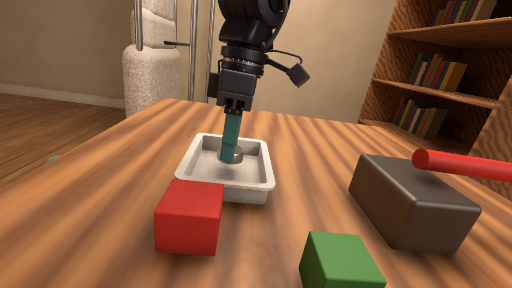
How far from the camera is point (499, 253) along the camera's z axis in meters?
0.302

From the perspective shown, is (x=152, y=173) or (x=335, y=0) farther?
(x=335, y=0)

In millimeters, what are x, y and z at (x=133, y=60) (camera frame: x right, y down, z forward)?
(-927, -632, 1724)

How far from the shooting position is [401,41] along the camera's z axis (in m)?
2.057

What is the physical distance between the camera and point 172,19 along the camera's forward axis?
2280 mm

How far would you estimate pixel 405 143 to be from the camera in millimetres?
727

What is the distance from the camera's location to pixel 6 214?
24.2cm

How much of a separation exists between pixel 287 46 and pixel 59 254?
9.742ft

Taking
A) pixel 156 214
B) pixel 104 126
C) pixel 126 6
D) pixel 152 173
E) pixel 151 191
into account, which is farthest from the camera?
pixel 126 6

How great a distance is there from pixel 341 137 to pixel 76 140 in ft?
7.335

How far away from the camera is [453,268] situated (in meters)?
0.265

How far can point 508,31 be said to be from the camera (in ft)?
4.166

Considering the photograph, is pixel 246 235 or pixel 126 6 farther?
pixel 126 6

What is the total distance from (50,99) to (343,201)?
12.430 ft

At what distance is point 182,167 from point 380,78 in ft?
7.730

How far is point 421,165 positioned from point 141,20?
6.461 ft

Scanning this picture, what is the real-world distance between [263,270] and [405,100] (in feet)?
8.178

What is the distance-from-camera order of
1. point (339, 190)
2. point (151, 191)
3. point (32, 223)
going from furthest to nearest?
point (339, 190)
point (151, 191)
point (32, 223)

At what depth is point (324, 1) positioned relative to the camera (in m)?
2.648

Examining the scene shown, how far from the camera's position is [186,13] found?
103.72 inches

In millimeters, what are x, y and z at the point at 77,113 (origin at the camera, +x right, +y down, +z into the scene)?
(-2021, -345, 2581)

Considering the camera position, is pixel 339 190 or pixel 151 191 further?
pixel 339 190

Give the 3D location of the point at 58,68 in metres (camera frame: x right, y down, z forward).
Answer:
(-2.426, -0.927, 2.799)
